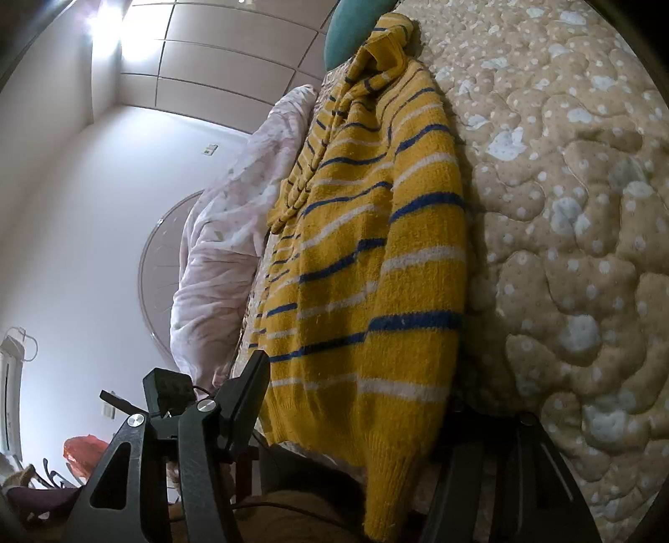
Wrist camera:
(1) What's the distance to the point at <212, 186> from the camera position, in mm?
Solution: about 837 millimeters
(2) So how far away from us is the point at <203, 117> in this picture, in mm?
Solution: about 2020 millimeters
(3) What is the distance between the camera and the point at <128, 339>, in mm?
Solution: about 1268 millimeters
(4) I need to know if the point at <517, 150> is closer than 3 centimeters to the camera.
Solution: no
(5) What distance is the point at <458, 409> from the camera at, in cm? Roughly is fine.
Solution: about 9 centimeters
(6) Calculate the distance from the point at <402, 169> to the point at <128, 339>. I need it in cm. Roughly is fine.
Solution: about 181 centimeters
